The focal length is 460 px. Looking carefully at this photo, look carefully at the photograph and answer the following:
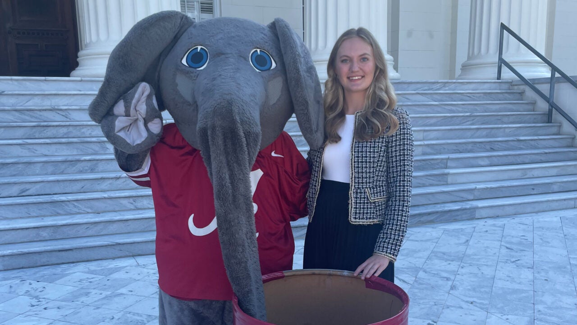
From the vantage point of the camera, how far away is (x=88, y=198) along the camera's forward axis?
436cm

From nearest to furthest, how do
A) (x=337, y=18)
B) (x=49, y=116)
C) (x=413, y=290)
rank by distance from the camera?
1. (x=413, y=290)
2. (x=49, y=116)
3. (x=337, y=18)

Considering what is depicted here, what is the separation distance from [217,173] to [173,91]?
1.28 feet

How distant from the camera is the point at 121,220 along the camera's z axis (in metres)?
4.25

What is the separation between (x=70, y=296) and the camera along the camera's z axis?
3.29m

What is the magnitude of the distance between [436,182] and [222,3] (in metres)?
5.11

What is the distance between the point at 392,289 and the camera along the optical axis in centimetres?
137

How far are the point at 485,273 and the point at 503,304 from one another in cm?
55

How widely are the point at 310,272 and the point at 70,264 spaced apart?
10.3ft

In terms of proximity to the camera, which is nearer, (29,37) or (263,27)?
(263,27)

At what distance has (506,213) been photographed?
5.45 metres

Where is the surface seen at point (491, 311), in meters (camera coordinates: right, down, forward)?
(1.36, 1.00, 3.07)

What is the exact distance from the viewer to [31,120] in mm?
5168

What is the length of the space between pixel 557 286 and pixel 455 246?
101cm

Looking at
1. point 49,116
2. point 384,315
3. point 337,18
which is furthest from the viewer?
point 337,18

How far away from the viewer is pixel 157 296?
10.7 ft

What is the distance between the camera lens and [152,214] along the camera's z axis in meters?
4.36

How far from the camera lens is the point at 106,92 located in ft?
4.66

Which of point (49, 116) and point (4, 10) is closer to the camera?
point (49, 116)

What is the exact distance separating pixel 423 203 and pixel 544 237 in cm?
127

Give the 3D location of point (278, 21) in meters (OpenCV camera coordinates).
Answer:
(-0.03, -0.47, 1.54)

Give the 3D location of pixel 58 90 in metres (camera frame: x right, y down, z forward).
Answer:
(-2.79, -0.87, 5.56)
